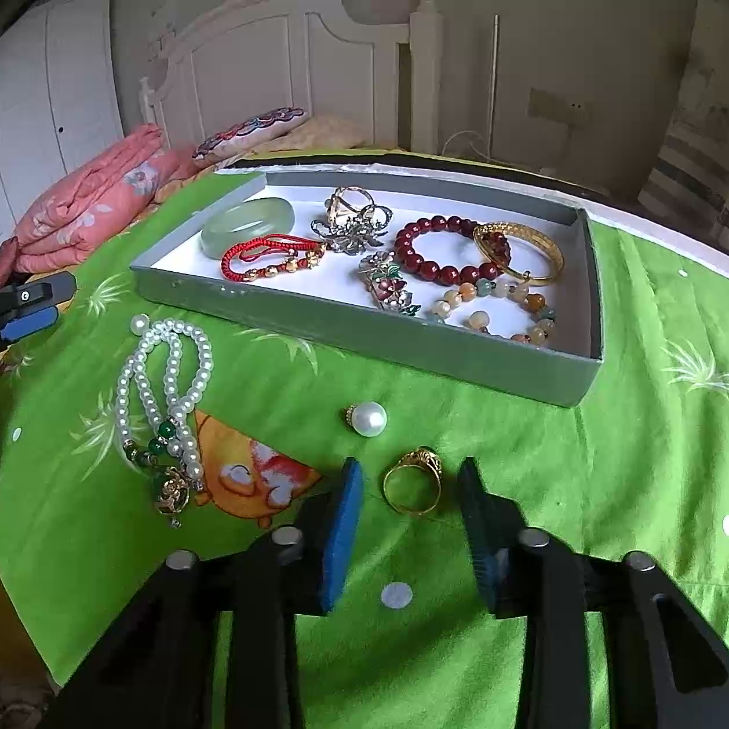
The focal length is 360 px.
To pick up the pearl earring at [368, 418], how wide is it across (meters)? Approximately 0.017 meters.
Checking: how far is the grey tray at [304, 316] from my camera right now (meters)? Approximately 0.160 meters.
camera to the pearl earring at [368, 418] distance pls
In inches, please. Approximately 5.3 inches.
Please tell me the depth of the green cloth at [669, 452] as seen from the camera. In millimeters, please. Approximately 130 millimeters.
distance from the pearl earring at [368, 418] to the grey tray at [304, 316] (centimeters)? Approximately 6.1 centimeters.
